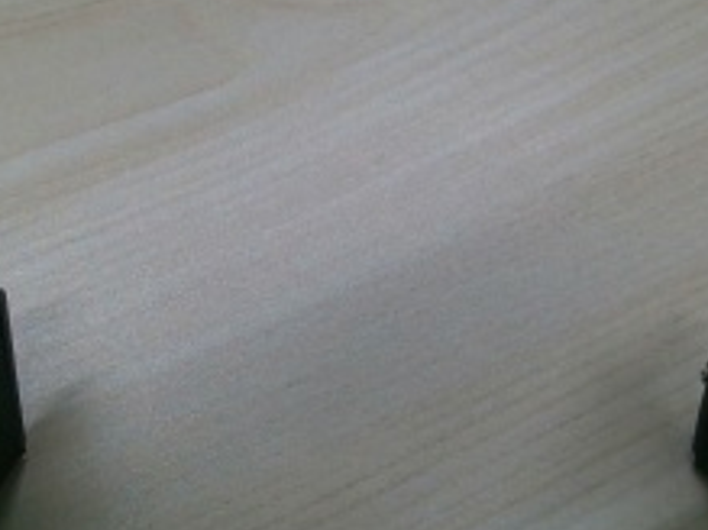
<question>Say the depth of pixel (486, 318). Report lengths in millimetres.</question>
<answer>111 millimetres</answer>
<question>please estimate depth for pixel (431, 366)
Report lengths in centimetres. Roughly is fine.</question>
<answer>11 centimetres</answer>
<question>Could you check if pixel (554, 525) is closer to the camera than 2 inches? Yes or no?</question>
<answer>no</answer>
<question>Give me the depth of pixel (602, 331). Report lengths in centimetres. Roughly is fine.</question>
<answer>11 centimetres</answer>
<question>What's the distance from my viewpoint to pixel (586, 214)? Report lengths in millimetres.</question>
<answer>120 millimetres</answer>
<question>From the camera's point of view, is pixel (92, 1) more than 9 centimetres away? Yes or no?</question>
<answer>yes</answer>
